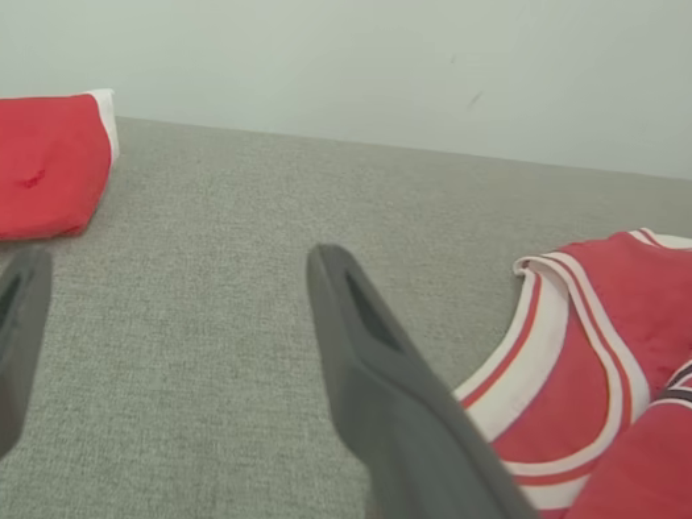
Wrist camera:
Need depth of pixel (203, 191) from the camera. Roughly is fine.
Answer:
about 368 mm
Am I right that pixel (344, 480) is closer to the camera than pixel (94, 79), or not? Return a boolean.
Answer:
true
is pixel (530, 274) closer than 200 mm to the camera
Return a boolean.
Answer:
false
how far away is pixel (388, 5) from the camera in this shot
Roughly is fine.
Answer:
about 627 mm
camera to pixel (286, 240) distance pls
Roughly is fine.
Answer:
about 340 mm
